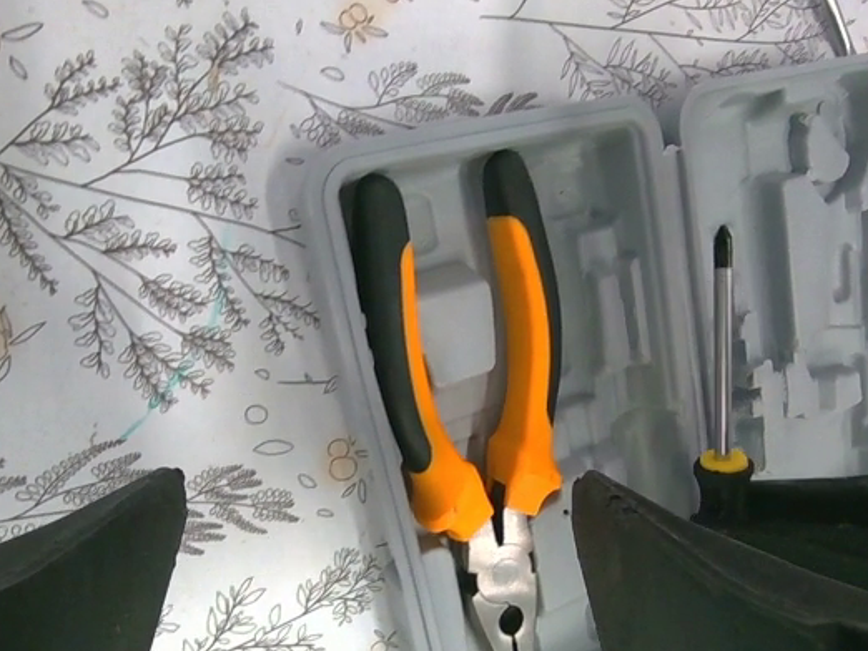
If the image were flipped horizontally, which would be further left, the pliers near column 484, row 512 or the black-and-yellow screwdriver near column 722, row 469?
Options: the pliers | the black-and-yellow screwdriver
Answer:
the black-and-yellow screwdriver
If the pliers near column 484, row 512 is going to bump into the black-and-yellow screwdriver near column 722, row 469 by moving sideways, it has to move which way in the picture, right or left?
Options: right | left
Answer:
right
Suppose a camera move to centre the shallow grey plastic tray near column 784, row 155 is too small. Which side of centre will the shallow grey plastic tray near column 784, row 155 still be on, right or left?
Options: right | left
Answer:
right
If I push the shallow grey plastic tray near column 784, row 155 from its right side, will it move toward the centre or away from the centre of the photo?
Options: away from the centre | toward the centre
Answer:
toward the centre
